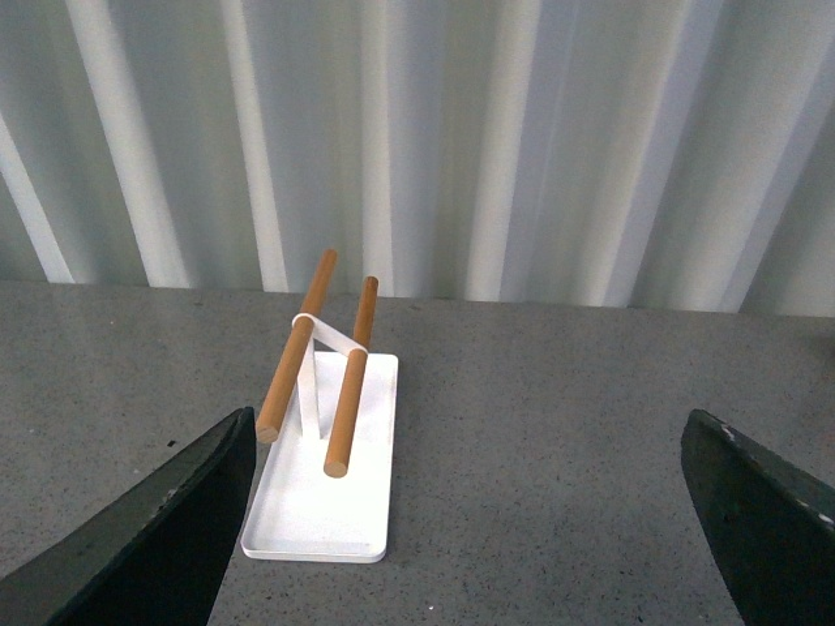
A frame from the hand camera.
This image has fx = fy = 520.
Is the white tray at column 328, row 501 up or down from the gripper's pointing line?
down

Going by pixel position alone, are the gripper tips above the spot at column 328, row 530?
yes

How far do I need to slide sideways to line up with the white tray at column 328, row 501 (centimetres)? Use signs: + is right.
-8.1

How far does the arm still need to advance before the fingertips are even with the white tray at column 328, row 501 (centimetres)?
21.7

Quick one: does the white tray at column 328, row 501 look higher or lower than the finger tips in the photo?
lower

